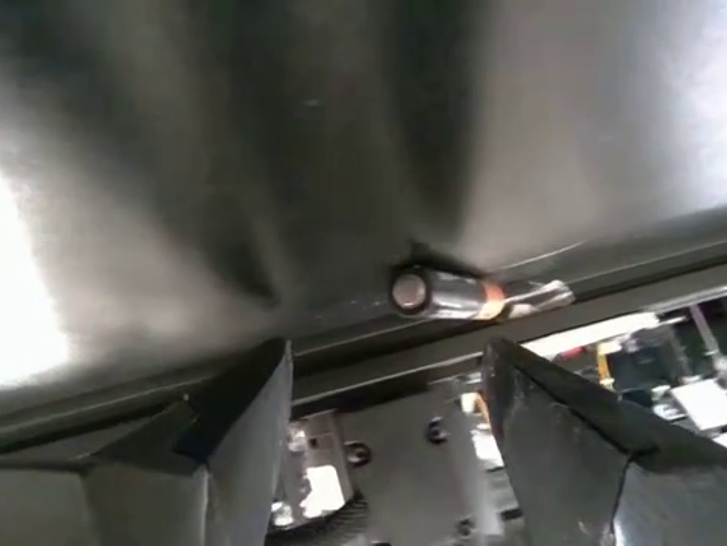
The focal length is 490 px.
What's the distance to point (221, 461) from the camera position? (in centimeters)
Approx. 6.7 centimeters

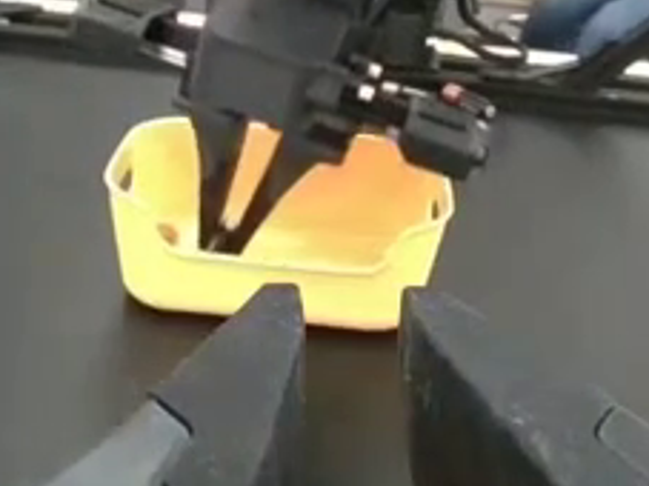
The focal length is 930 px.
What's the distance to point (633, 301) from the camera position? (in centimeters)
Approx. 55.1 centimeters

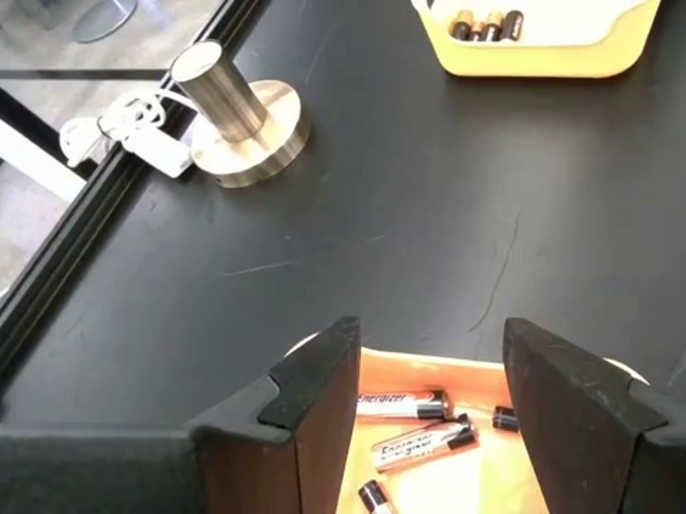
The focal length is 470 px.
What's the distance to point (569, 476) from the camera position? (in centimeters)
Approx. 7.1 centimeters

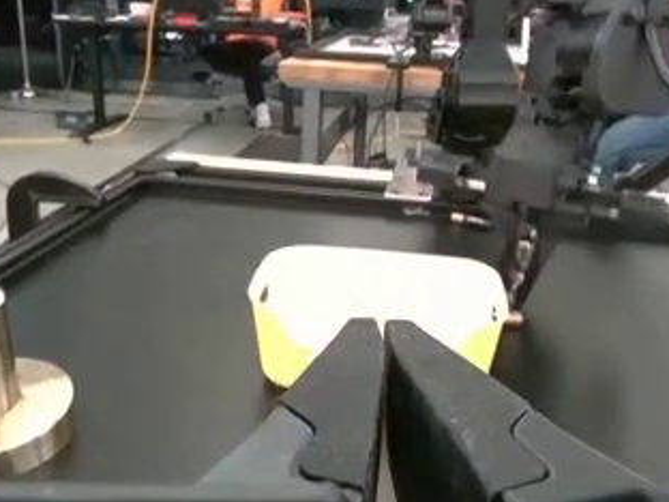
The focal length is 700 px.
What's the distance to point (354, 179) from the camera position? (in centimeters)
Approx. 93.8 centimeters

